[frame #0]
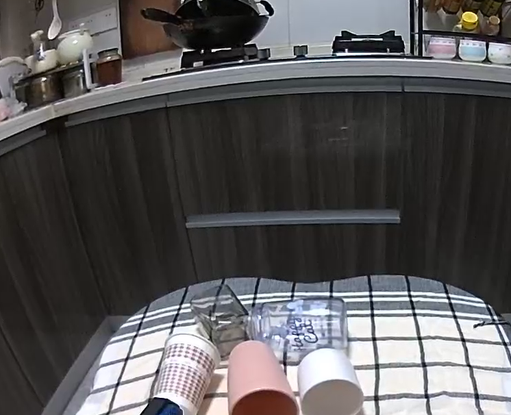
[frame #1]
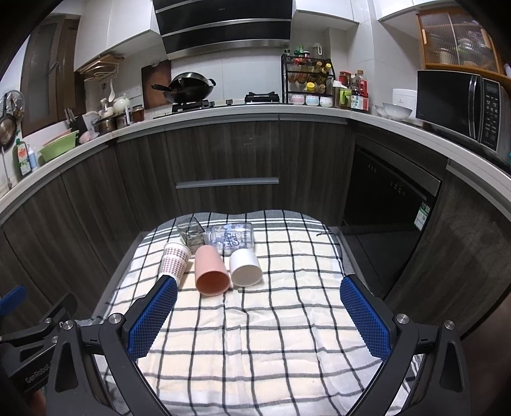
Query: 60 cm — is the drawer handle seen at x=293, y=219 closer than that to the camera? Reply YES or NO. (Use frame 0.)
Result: NO
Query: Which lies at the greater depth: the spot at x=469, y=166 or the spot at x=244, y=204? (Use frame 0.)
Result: the spot at x=244, y=204
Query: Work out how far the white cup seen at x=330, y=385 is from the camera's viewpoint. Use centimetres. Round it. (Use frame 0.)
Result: 39 cm
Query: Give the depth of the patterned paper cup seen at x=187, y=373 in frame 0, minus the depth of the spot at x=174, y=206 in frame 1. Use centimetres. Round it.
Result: -68 cm
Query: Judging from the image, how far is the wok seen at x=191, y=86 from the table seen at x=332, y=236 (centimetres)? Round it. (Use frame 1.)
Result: 106 cm
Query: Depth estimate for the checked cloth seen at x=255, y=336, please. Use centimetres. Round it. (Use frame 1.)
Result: 32 cm
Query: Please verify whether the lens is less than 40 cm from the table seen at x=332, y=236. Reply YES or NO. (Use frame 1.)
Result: NO
